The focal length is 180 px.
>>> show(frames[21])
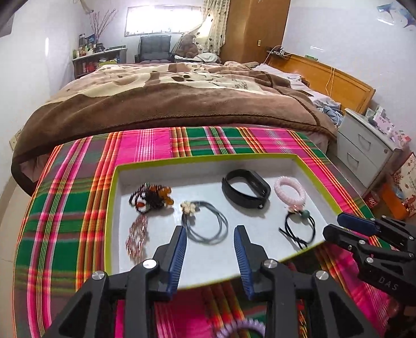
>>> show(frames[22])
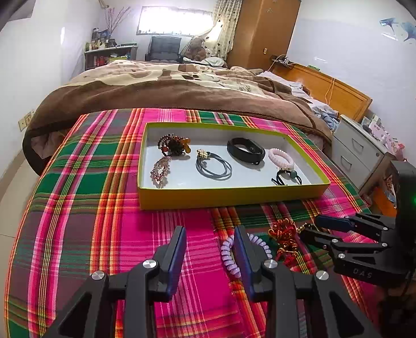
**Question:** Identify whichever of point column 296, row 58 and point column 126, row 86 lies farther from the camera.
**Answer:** Point column 296, row 58.

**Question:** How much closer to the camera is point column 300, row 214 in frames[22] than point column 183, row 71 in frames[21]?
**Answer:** 0.947 m.

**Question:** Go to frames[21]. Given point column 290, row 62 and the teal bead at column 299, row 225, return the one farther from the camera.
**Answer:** Point column 290, row 62.

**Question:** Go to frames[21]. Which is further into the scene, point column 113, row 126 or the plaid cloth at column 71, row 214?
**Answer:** Point column 113, row 126.

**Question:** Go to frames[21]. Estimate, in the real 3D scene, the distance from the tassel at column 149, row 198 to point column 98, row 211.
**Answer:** 0.072 m.

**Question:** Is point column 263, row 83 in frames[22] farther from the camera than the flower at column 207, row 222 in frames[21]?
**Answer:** Yes.

